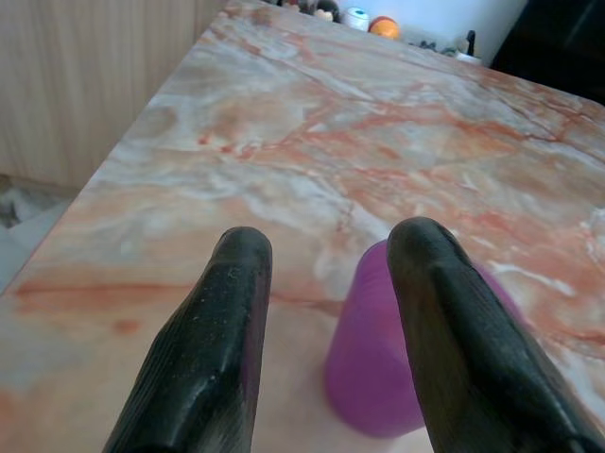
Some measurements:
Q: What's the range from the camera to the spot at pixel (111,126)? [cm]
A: 95.0
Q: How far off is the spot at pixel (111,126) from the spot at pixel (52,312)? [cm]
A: 88.3
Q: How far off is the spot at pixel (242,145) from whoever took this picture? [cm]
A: 34.8
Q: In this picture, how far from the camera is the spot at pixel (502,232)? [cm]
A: 34.7
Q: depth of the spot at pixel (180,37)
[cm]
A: 81.2
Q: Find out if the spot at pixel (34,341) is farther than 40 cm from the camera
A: nope
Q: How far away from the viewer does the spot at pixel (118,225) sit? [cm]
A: 24.7
